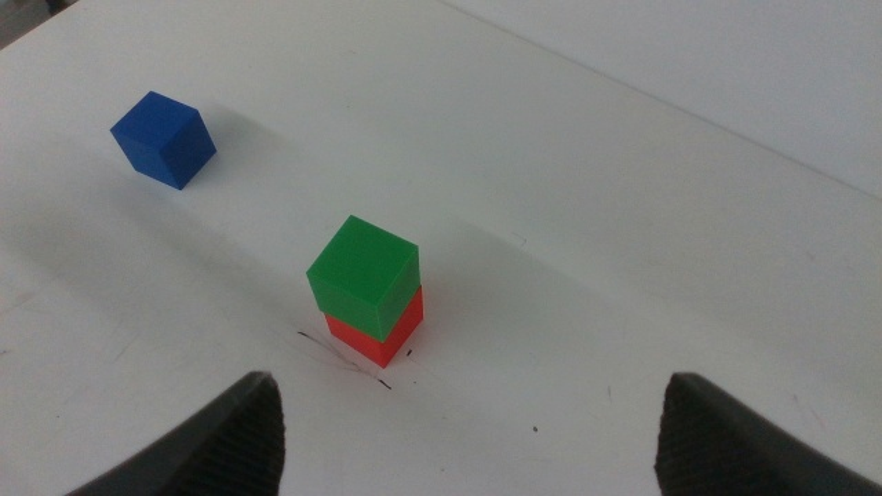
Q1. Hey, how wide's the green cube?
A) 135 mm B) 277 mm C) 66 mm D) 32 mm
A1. C) 66 mm

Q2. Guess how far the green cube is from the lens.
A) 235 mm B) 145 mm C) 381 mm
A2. C) 381 mm

